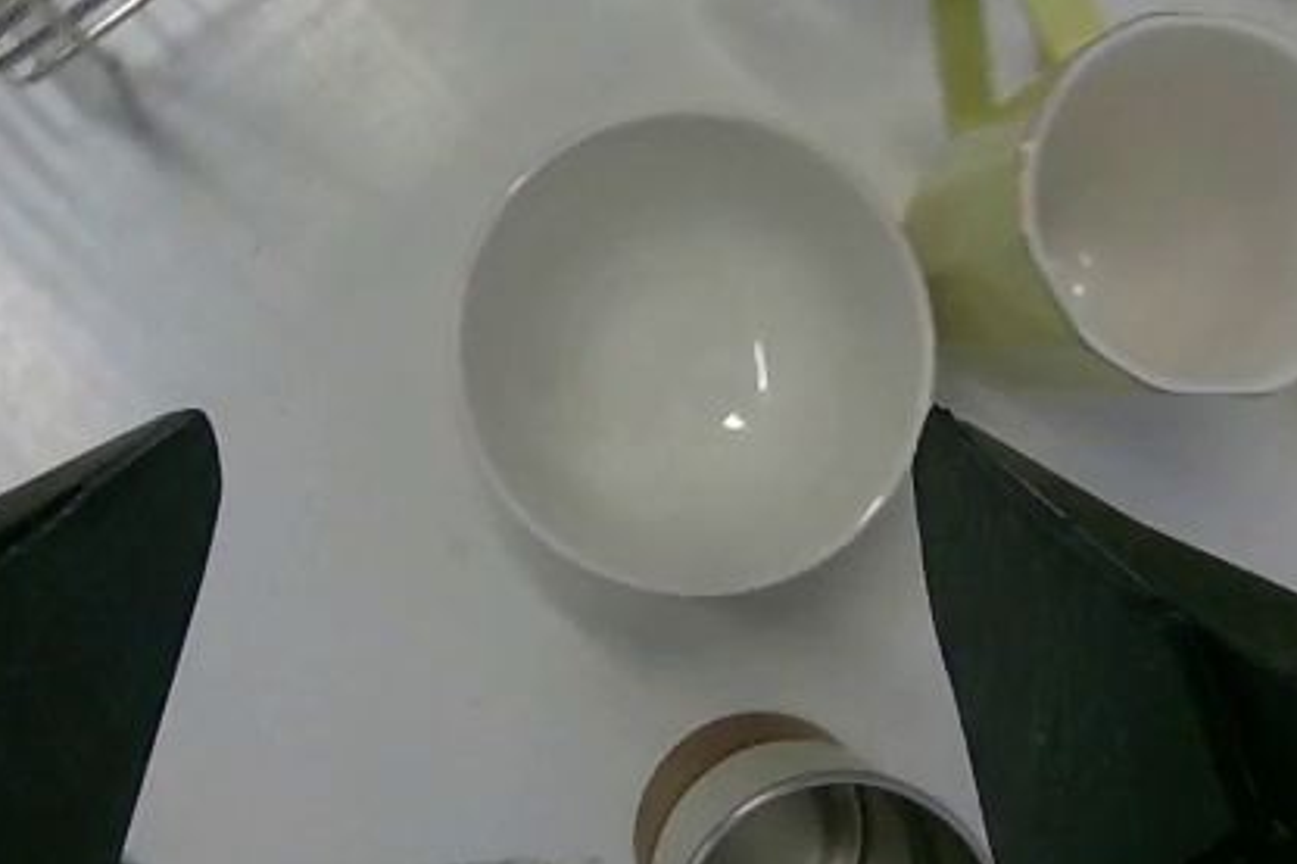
The distance from the pale green mug at x=1173, y=216 to the bowl at x=693, y=310 is 5 inches.
From the image, the width of the bowl at x=693, y=310 is estimated at 5 inches.
The pale green mug has a depth from the camera of 12 inches.
